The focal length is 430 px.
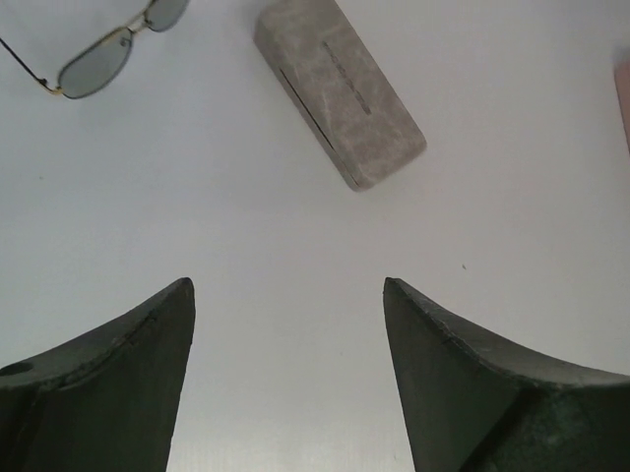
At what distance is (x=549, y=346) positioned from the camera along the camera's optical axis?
0.39m

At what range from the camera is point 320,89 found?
1.062ft

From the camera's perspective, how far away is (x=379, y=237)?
1.169 ft

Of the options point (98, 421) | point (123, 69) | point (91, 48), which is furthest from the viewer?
point (123, 69)

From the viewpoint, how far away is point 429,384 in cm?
9.9

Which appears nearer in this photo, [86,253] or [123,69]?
[86,253]

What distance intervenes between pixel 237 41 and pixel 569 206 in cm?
34.3

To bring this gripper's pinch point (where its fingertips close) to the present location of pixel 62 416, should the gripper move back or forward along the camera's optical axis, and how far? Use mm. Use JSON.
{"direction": "back", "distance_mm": 88}

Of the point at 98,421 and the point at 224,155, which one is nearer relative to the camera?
the point at 98,421

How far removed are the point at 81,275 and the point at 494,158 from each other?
1.188ft

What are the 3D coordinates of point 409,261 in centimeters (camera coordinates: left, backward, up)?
(-7.8, -36.1, -2.1)

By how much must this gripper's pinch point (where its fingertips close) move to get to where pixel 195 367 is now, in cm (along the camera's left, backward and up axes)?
(7.7, -15.1, -7.6)

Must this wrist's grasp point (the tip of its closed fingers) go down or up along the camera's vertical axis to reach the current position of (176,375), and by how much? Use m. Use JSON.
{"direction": "down", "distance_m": 0.022}

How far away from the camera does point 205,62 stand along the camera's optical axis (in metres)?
0.34

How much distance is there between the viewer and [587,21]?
0.46 metres

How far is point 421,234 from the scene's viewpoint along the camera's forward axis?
36.8cm

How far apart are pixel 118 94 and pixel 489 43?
345mm

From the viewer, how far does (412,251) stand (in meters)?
0.36

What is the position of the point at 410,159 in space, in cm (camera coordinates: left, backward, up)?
(-7.6, -34.3, 6.1)

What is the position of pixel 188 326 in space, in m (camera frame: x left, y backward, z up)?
(0.041, -0.135, -0.029)

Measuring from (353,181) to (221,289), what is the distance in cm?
13.3

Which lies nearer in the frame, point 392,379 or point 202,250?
point 202,250

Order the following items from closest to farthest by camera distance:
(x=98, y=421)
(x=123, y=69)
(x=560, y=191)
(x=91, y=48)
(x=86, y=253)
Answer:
1. (x=98, y=421)
2. (x=91, y=48)
3. (x=86, y=253)
4. (x=123, y=69)
5. (x=560, y=191)

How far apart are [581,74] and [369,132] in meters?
0.28

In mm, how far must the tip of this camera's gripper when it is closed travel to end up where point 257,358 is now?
183

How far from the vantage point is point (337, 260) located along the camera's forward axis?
34.3cm

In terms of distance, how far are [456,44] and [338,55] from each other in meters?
0.14
